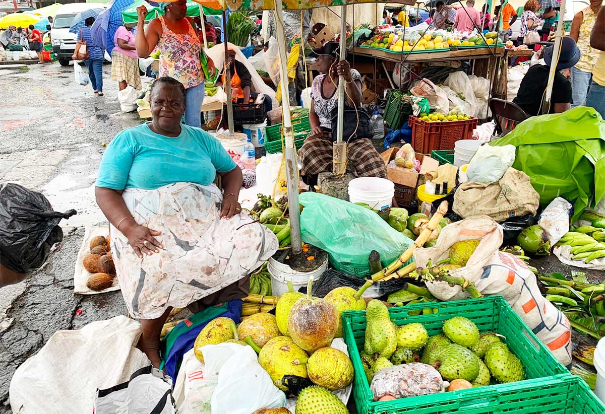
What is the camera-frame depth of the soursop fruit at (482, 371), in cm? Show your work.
Edges: (481, 359), (473, 386)
Actual span across the line of sight ~ 13.1 cm
Apparent span = sqrt((481 - 473)**2 + (386 - 359)**2) = 28 px
Focal length ~ 420 px
Distance = focal length * actual span / apparent span = 420 * 13.1 / 28 = 196.5 cm
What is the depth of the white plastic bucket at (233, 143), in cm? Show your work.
Edges: (215, 136), (246, 136)
Actual span across the line of sight ~ 37.9 cm
Apparent span = 246 - 215 = 31 px
Distance = focal length * actual span / apparent span = 420 * 37.9 / 31 = 513.5 cm
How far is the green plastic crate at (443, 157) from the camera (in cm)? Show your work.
Edges: (430, 156), (454, 155)
Actual span across the line of sight ~ 30.4 cm
Apparent span = sqrt((454 - 430)**2 + (156 - 155)**2) = 24 px
Distance = focal length * actual span / apparent span = 420 * 30.4 / 24 = 532.0 cm
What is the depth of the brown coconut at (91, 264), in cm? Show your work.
Edges: (91, 253), (91, 273)
Actual span across the line of sight ~ 17.0 cm
Apparent span = 273 - 253 = 20 px
Distance = focal length * actual span / apparent span = 420 * 17.0 / 20 = 357.0 cm
